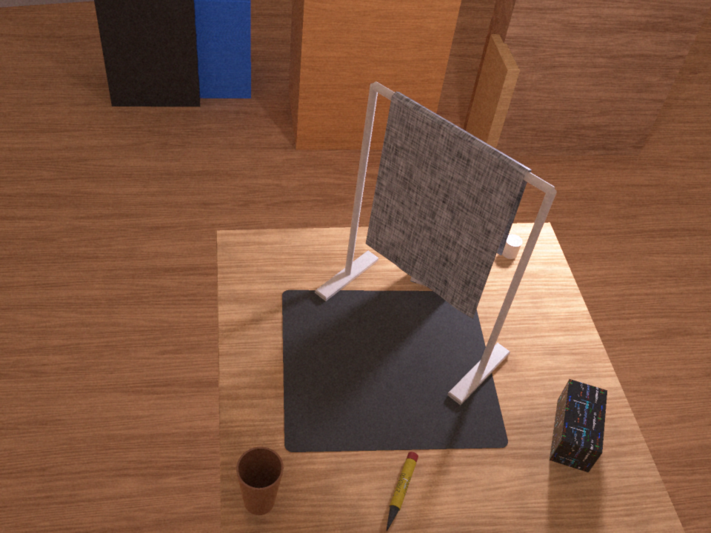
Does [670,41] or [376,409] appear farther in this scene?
[670,41]

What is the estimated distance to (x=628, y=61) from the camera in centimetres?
297.9

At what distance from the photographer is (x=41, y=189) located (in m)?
2.841

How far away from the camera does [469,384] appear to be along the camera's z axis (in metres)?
1.359

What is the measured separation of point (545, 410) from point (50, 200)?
2.144 m

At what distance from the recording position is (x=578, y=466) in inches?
50.13

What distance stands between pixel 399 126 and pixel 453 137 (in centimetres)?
10.5

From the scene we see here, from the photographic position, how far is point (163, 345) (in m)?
2.420

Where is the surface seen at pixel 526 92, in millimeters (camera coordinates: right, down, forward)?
(696, -706, 3028)

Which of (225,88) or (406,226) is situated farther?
(225,88)

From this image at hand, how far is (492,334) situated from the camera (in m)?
1.293

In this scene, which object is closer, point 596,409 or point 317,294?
point 596,409

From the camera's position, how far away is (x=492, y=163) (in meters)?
1.089

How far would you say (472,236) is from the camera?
1.192m

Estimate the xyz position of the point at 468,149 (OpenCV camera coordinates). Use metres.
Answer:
(0.168, -0.174, 1.106)

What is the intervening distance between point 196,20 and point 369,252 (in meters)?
1.905

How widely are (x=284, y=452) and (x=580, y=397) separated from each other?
20.37 inches
